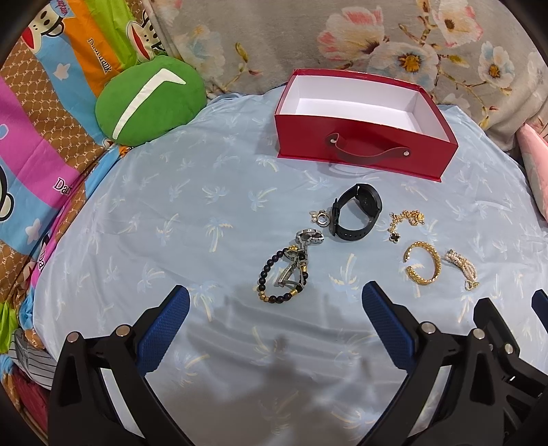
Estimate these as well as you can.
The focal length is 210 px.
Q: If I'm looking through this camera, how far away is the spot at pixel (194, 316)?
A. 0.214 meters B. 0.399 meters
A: A. 0.214 meters
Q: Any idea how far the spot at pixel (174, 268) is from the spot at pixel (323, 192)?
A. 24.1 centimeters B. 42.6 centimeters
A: A. 24.1 centimeters
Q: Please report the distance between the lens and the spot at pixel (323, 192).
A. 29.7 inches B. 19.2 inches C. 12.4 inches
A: C. 12.4 inches
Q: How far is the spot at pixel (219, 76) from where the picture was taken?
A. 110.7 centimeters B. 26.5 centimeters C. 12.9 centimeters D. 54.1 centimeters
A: D. 54.1 centimeters
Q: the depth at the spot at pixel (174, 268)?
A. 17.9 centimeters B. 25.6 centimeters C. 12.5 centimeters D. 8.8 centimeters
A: B. 25.6 centimeters
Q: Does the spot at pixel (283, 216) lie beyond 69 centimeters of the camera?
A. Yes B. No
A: B. No
